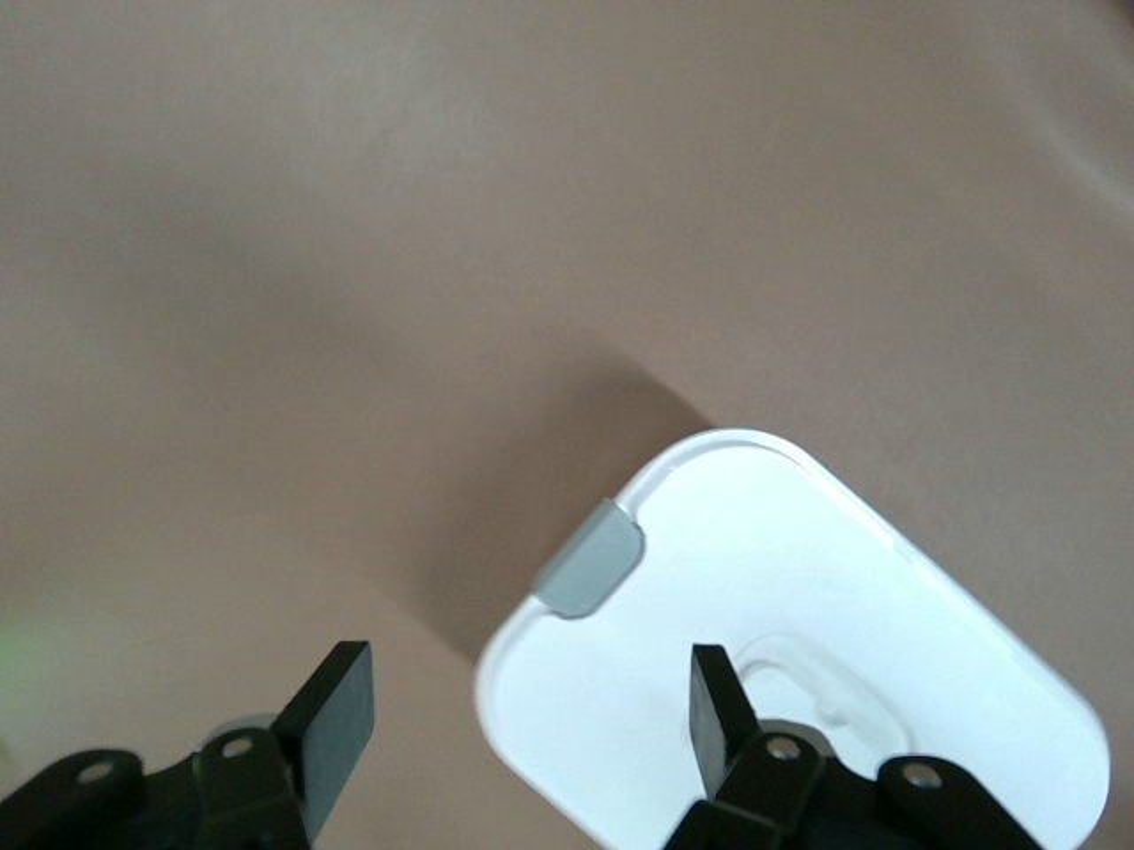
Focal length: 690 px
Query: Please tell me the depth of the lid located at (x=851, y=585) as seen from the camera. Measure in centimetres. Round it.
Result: approximately 37 cm
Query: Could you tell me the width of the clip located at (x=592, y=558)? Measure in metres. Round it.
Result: approximately 0.03 m
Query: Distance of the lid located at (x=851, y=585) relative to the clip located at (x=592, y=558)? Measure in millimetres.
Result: approximately 141 mm
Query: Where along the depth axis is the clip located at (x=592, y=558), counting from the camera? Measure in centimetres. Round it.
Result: approximately 35 cm
